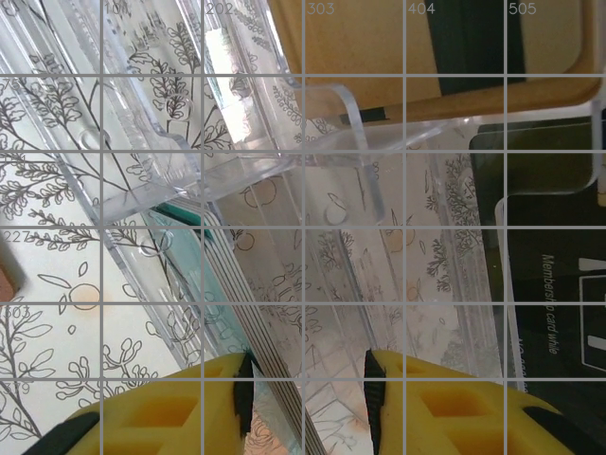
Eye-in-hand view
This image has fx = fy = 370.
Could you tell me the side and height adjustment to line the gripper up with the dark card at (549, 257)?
Needs 4.7 cm to the right and 3.5 cm up to point at the dark card at (549, 257).

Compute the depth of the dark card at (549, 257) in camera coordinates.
The dark card at (549, 257) sits about 7.3 cm away.

